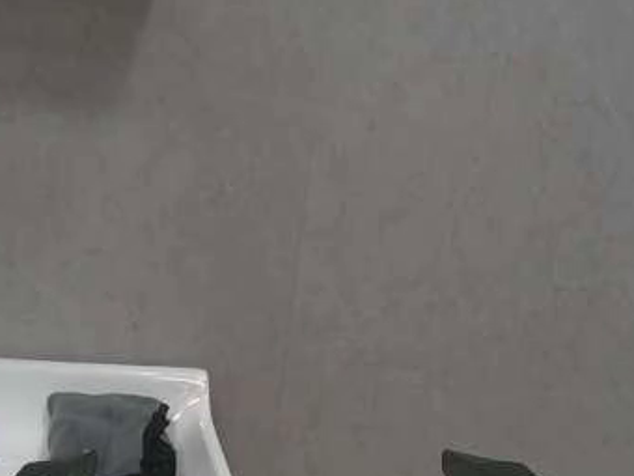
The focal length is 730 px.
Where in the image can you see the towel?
[101,445]

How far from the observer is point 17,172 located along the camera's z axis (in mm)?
653

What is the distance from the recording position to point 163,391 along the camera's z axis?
0.683 meters

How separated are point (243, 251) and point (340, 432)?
23.2 centimetres

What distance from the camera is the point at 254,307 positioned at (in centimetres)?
74.2

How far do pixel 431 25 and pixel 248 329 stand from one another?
353mm

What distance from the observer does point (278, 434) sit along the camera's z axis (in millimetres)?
771

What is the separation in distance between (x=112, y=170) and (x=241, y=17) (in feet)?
0.616

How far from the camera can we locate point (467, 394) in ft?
2.710

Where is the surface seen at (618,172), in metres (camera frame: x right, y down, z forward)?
(0.323, -0.069, 0.832)

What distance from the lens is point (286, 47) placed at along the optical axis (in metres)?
0.711

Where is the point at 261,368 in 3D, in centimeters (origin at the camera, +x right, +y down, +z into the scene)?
(-5.9, 13.7, 75.4)

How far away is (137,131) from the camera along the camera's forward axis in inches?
26.80

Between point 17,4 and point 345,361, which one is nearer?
point 17,4

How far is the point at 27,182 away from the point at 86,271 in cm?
10.1

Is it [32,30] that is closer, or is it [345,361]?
[32,30]

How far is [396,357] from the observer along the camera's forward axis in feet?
2.609

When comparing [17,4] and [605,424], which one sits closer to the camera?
[17,4]
